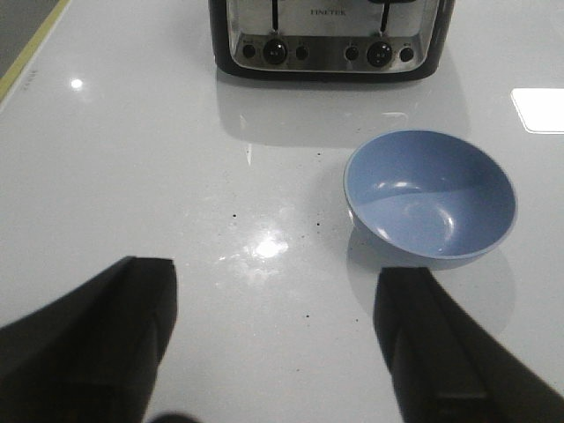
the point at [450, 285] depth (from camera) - 0.355 m
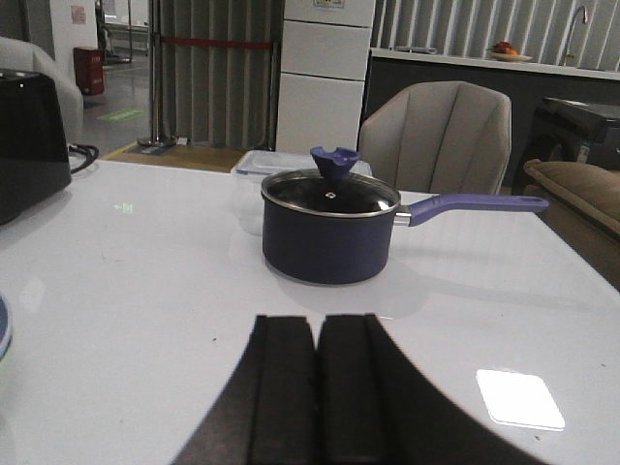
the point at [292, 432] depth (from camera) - 0.076 m
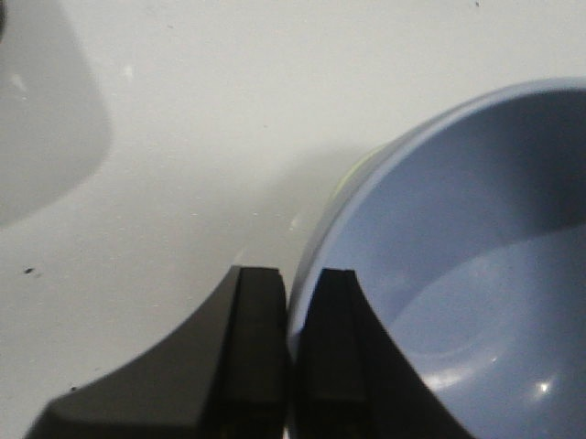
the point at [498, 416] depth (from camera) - 0.157 m
